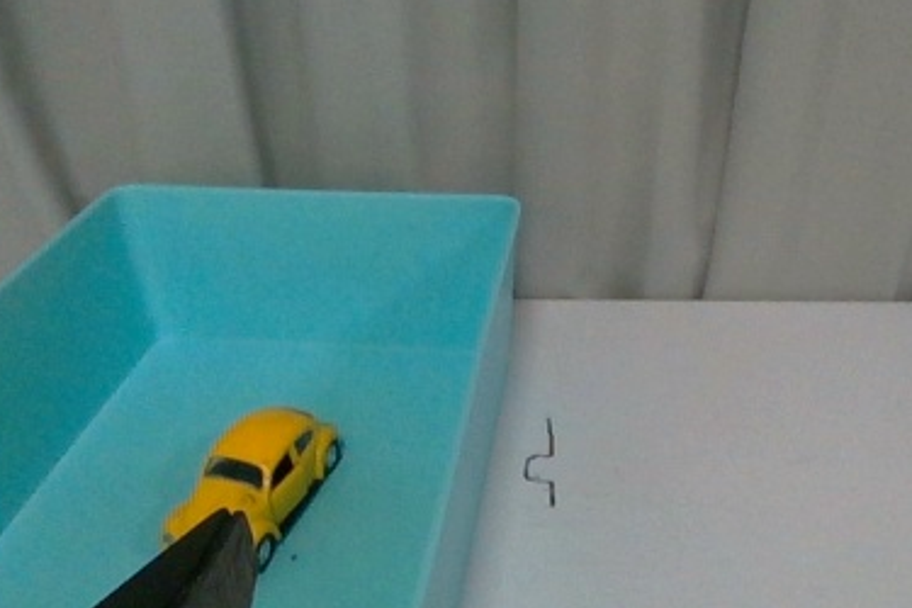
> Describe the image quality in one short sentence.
The image is somewhat soft and grainy, with dull, even lighting.
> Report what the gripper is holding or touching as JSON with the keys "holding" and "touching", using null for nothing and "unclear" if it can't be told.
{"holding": null, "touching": "unclear"}
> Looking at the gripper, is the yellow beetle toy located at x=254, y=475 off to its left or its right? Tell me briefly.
To reach the yellow beetle toy located at x=254, y=475, the hand has to go left.
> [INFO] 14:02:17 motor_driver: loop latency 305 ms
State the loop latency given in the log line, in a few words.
305 ms
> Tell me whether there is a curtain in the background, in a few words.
Yes, there is.
